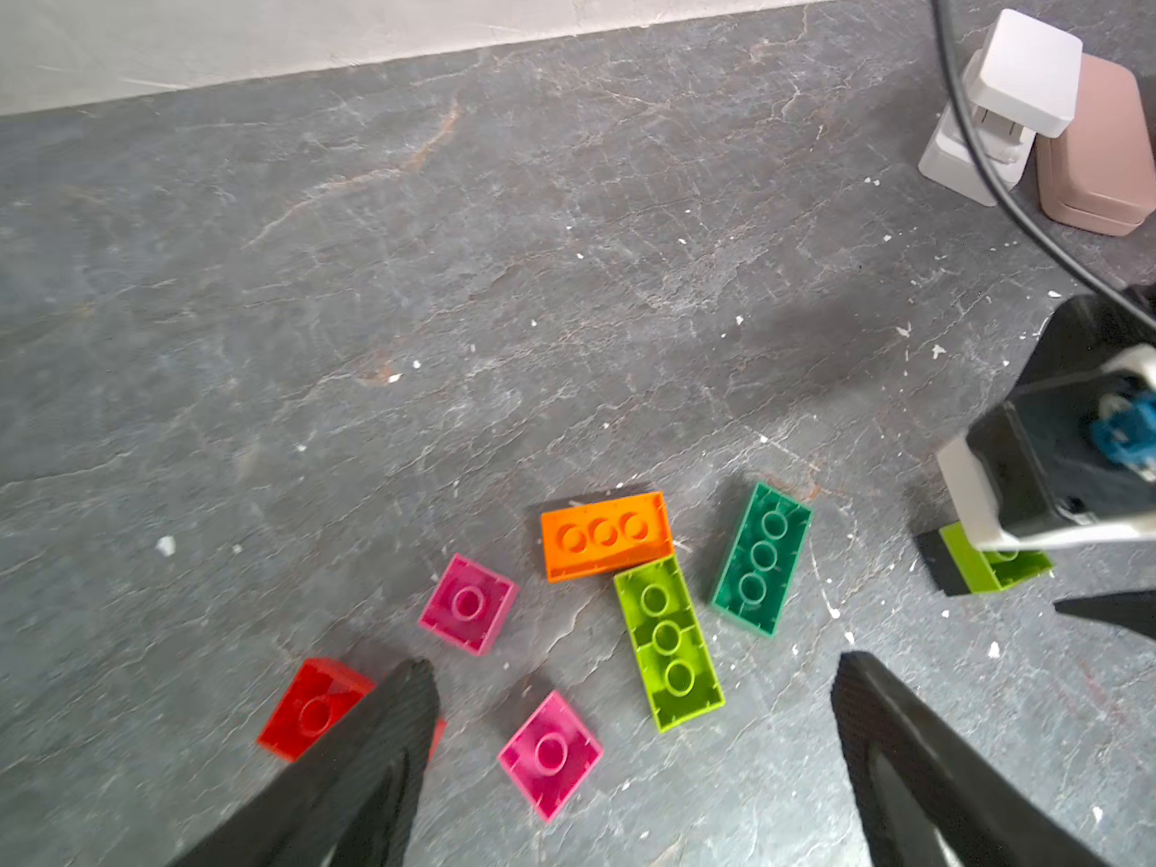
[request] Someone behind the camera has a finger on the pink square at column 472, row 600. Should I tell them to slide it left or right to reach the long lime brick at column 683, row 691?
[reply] right
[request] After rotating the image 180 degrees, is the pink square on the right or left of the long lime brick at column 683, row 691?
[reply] right
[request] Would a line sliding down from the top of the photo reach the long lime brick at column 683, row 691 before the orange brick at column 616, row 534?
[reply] no
